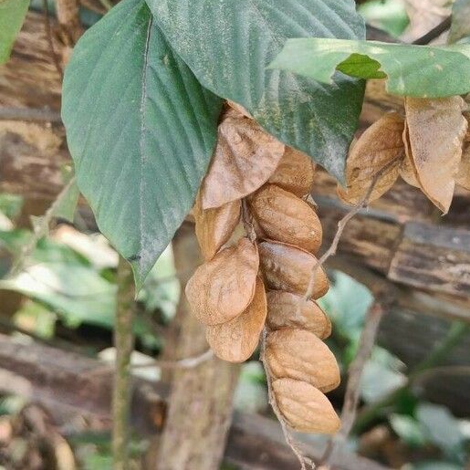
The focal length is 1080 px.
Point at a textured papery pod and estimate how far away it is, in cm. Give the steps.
Position in the image: (435, 144)
Opposite edges: (433, 99), (443, 213)
Size in the image = sqrt((443 - 433)^2 + (213 - 99)^2) = 114 px
Real size ≈ 3.0 cm
Depth = focal length * real size / size in the image = 1080 * 3.0 / 114 = 28.4 cm
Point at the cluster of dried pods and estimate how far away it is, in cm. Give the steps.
Position in the image: (266, 268)
Opposite edges: (230, 104), (298, 430)
Size in the image = sqrt((298 - 230)^2 + (430 - 104)^2) = 333 px
Real size ≈ 9.5 cm
Depth = focal length * real size / size in the image = 1080 * 9.5 / 333 = 30.8 cm
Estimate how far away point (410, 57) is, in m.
0.269
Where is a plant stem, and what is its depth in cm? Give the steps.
Position in the image: (123, 364)
Opposite edges: (120, 468), (125, 260)
Size in the image = sqrt((125 - 120)^2 + (468 - 260)^2) = 208 px
Real size ≈ 9.3 cm
Depth = focal length * real size / size in the image = 1080 * 9.3 / 208 = 48.3 cm
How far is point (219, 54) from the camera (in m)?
0.292
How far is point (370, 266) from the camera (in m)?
0.494
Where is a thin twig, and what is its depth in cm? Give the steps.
Position in the image: (356, 380)
Opposite edges: (327, 465), (378, 301)
Size in the image = sqrt((378 - 327)^2 + (465 - 301)^2) = 172 px
Real size ≈ 7.8 cm
Depth = focal length * real size / size in the image = 1080 * 7.8 / 172 = 49.0 cm
